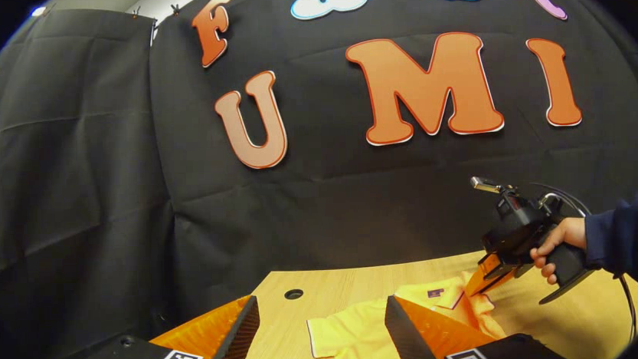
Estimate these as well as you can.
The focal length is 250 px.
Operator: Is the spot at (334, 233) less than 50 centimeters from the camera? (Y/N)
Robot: N.
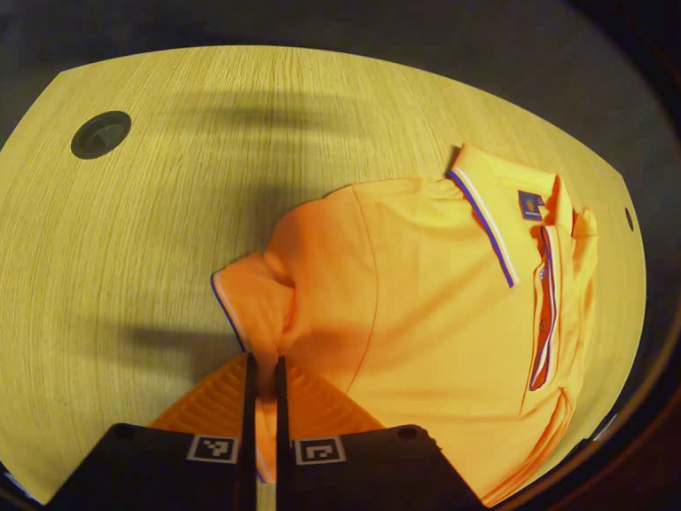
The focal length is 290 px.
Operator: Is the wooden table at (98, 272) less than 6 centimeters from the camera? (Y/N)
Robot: N.
